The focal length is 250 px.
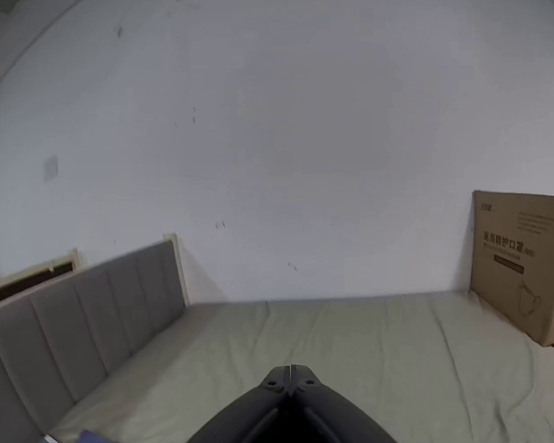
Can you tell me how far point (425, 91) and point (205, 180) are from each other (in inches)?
45.42

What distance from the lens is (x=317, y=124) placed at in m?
1.10

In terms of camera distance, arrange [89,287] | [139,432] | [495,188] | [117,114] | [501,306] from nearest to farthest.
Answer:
[139,432], [89,287], [501,306], [495,188], [117,114]

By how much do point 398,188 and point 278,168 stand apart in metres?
0.55

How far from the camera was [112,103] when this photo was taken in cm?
126.9

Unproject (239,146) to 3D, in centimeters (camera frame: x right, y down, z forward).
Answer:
(-17.5, -35.7, 116.9)

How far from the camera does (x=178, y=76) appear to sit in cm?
118.6

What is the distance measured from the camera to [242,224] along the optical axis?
119.8 centimetres

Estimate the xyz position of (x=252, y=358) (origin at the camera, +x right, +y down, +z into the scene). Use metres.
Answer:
(-0.080, 0.424, 0.707)

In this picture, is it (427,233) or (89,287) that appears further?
(427,233)

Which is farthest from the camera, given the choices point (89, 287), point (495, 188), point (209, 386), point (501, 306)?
point (495, 188)

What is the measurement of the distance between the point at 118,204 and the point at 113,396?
109.7 centimetres

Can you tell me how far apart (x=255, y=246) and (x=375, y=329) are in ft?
2.17

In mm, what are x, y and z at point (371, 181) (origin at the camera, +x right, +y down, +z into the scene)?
(421, -191, 1085)

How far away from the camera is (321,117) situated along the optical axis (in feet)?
3.60

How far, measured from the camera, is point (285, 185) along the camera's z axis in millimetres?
1150

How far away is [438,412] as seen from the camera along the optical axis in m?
0.36

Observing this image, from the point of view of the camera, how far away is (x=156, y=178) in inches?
49.32

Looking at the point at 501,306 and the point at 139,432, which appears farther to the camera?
the point at 501,306

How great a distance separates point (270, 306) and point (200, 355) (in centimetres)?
44.1

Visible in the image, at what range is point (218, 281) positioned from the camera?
124.2cm

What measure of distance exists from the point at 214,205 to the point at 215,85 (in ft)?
2.03

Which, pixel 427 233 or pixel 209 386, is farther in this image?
pixel 427 233
